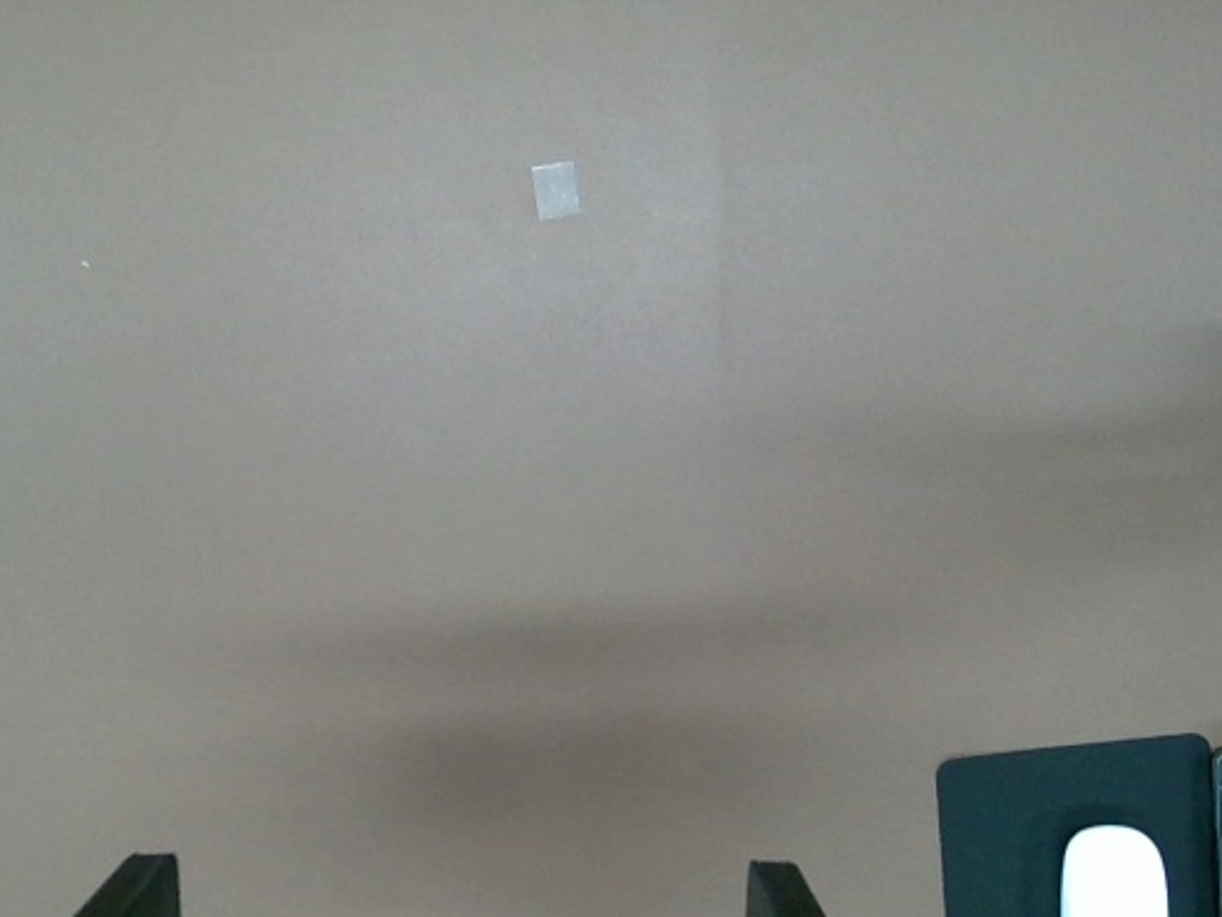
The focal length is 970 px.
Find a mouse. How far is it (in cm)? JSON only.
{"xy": [1111, 873], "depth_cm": 56.9}
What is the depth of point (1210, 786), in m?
0.571
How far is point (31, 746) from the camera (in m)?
0.601
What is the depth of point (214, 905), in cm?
60.9
